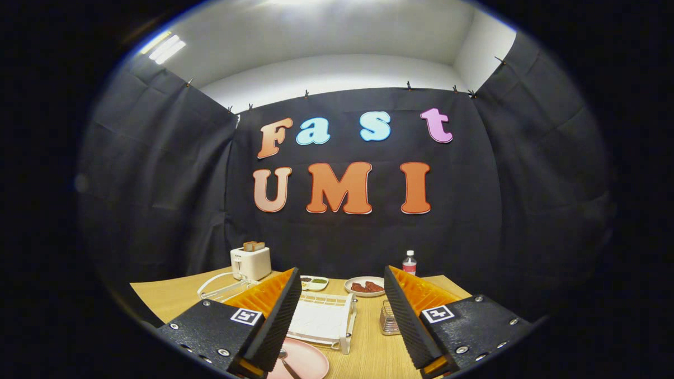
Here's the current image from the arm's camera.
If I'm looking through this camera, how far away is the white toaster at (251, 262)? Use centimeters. 61.4 centimeters, roughly.
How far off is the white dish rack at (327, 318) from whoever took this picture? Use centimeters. 37.7 centimeters.
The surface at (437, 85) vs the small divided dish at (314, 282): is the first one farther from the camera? Yep.
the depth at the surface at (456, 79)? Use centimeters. Around 112.4 centimeters.
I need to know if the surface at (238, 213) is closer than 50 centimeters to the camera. Nope.
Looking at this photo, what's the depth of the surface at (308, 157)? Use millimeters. The depth is 1007 millimeters.
